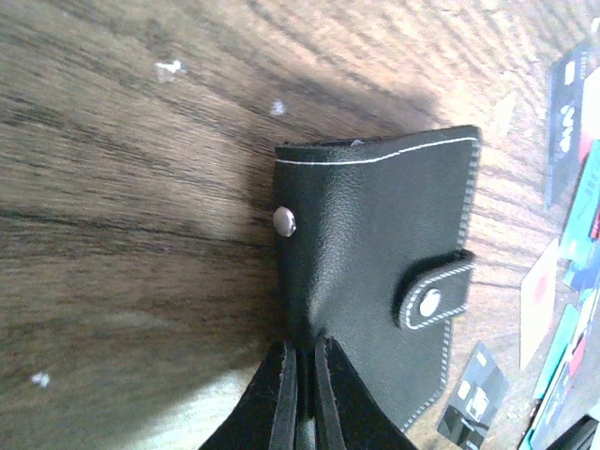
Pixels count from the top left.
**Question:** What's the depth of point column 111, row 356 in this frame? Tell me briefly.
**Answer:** Roughly 2.9in.

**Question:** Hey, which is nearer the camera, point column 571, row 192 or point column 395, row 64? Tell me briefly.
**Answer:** Closer: point column 395, row 64

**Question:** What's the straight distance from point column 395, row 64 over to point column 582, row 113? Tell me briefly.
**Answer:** Straight line: 7.5in.

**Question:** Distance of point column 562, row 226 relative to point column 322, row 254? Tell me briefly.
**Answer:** Just about 9.7in.

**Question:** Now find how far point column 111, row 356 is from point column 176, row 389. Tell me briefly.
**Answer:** I'd say 0.8in.

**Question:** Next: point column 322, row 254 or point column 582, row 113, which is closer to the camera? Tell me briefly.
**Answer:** Point column 322, row 254, I think.

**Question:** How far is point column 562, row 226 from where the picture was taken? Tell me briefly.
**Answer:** Approximately 10.0in.

